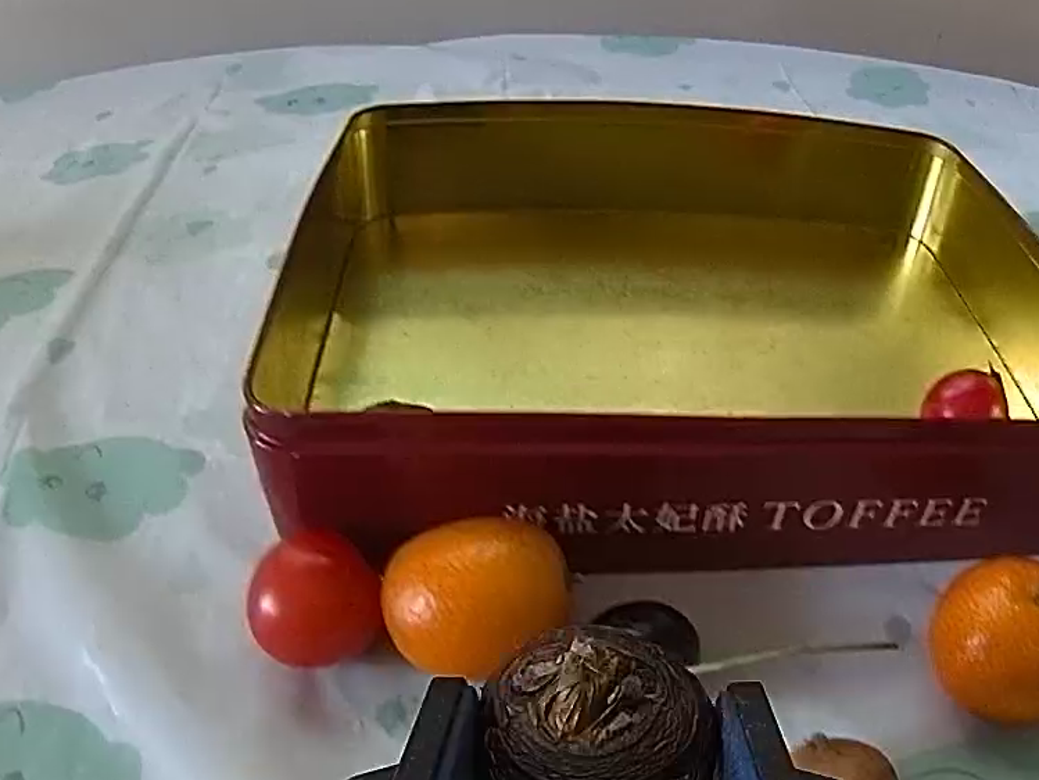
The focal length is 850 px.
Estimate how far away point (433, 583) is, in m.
0.17
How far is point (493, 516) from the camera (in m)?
0.19
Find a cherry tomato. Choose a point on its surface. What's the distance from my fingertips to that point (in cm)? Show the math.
Where the fingertips would meet: pixel (595, 703), depth ≈ 13.1 cm
Cherry tomato: pixel (314, 597), depth ≈ 17.2 cm
Forward = object depth - fingertip depth = 17.2 - 13.1 = 4.1 cm
Right of the fingertips ≈ -5.9 cm
Down from the fingertips ≈ -1.0 cm
Straight-line distance = sqrt(forward^2 + right^2 + down^2) = sqrt(4.1^2 + (-5.9)^2 + (-1.0)^2) = 7.3 cm
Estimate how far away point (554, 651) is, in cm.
11.5
